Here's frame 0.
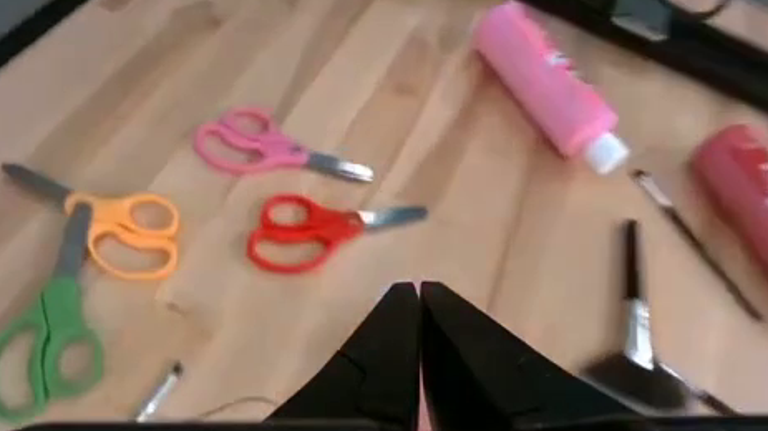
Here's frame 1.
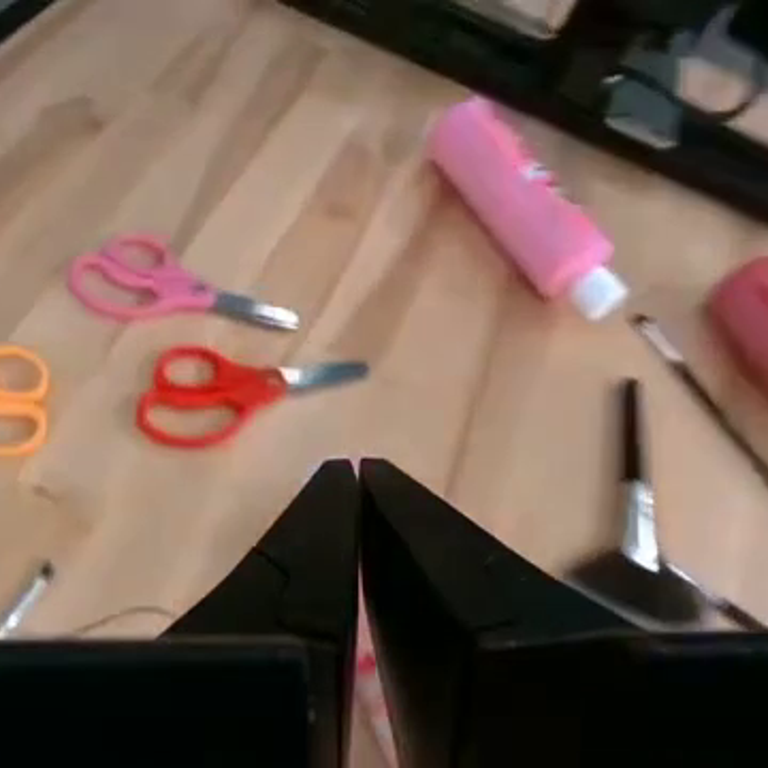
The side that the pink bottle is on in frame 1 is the right.
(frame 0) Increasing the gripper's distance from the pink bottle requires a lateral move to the left.
